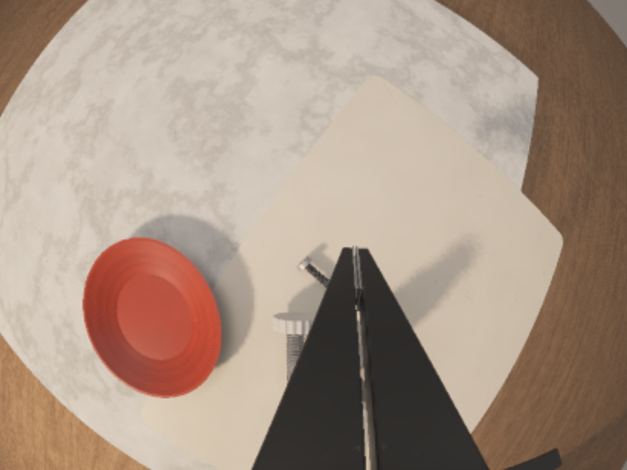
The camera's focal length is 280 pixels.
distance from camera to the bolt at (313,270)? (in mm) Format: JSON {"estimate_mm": 247}
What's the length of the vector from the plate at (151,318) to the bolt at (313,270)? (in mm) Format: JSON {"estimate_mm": 163}
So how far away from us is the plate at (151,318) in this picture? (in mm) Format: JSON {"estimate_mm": 235}
